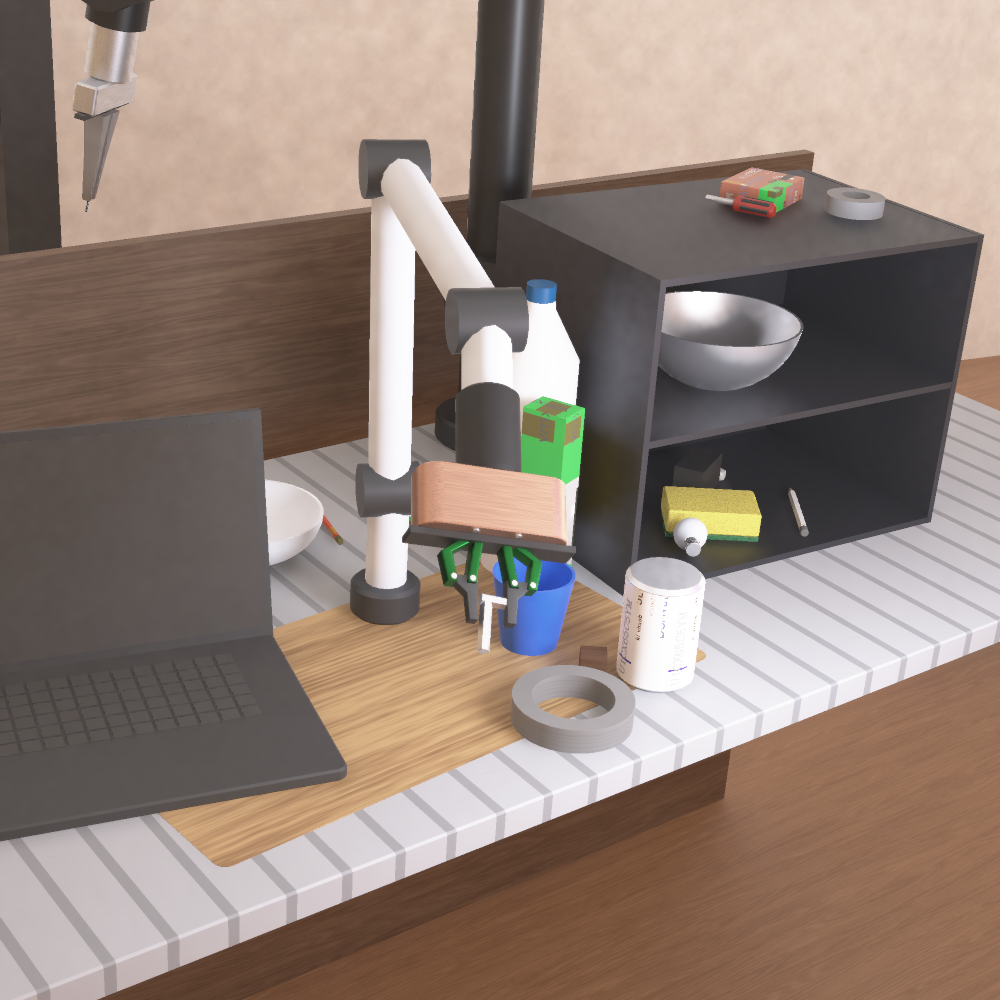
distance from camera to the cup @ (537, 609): 1.63 m
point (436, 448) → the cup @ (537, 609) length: 0.52 m
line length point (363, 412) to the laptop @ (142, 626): 0.67 m
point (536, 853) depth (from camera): 2.76 m
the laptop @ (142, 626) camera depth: 1.59 m
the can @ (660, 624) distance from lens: 1.58 m
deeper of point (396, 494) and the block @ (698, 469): The block @ (698, 469)
